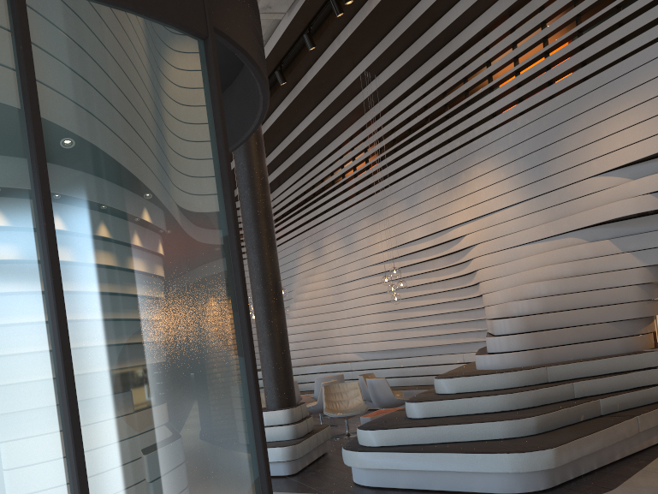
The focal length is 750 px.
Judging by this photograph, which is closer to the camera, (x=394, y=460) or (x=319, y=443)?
(x=394, y=460)

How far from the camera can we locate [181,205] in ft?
6.62

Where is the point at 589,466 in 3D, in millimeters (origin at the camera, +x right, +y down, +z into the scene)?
(2297, 1931, 6617)

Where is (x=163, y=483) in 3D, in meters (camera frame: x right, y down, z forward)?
(-0.41, 0.58, 1.78)

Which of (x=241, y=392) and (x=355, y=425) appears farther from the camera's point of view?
(x=355, y=425)

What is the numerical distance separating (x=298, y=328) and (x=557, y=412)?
1008 cm

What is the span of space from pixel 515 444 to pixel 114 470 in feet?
17.3

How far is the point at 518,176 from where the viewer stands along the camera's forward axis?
1000 centimetres

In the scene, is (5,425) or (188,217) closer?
(5,425)

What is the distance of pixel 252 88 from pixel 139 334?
68.0 inches

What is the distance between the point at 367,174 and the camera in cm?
1421

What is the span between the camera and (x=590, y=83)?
8.73 m

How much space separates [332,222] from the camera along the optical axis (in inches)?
628

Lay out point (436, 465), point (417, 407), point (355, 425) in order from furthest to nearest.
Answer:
point (355, 425) > point (417, 407) > point (436, 465)

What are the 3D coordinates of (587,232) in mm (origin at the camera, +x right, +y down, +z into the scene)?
(2927, -146, 8864)

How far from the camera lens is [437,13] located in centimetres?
1070

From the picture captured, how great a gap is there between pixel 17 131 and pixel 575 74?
8202 millimetres

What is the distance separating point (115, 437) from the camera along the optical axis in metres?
1.71

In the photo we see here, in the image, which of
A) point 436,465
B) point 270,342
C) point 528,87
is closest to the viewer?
point 436,465

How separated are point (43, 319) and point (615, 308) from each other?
7.59 meters

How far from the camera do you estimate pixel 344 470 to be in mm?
8127

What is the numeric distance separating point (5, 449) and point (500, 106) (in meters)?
9.50

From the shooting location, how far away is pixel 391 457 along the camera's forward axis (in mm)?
6771
